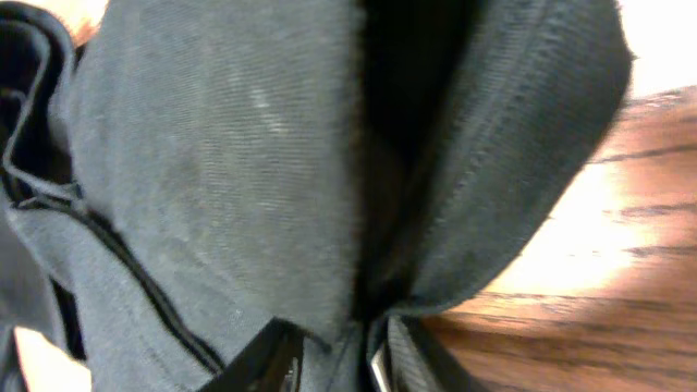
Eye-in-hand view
the black garment at [291, 163] relative to the jaws, all three axes please
0.5 inches left, 1.8 inches up, 0.1 inches forward
